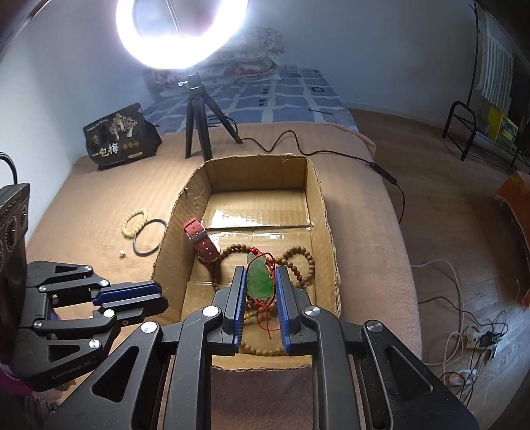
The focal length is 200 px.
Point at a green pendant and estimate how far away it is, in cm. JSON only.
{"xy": [260, 288], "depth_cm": 12.3}
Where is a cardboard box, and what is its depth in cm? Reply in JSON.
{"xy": [264, 202], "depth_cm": 30.8}
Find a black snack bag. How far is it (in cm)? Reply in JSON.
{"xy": [120, 138], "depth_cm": 42.2}
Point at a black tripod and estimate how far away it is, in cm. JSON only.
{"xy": [195, 112], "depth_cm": 32.1}
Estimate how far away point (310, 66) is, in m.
1.144
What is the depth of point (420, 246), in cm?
56.6
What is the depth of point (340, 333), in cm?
6.4
